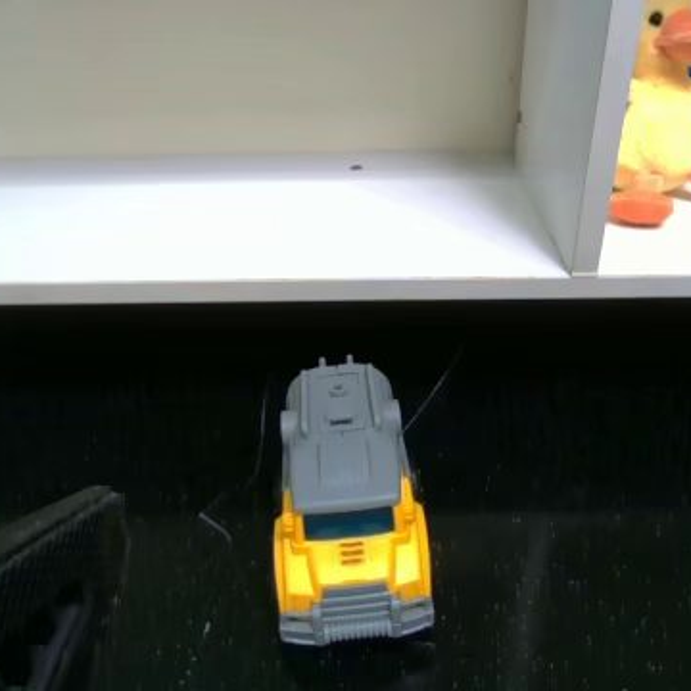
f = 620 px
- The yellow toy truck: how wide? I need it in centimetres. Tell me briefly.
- roughly 4.6 centimetres
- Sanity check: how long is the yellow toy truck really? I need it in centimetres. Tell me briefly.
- About 10.6 centimetres, I think.
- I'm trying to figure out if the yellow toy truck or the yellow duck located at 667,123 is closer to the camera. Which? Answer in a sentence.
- The yellow toy truck is closer to the camera.
